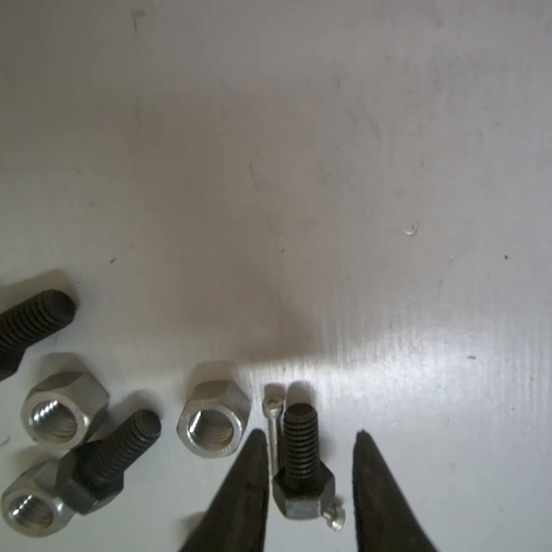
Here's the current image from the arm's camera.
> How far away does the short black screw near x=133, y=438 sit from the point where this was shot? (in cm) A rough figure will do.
11 cm
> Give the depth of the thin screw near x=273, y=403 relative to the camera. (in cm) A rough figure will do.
12 cm
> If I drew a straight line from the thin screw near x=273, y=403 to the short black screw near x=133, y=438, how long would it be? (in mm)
53 mm
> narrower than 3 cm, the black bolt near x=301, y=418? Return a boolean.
true
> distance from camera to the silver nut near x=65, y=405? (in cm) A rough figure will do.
12 cm
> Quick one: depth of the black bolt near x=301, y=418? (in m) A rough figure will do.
0.12 m
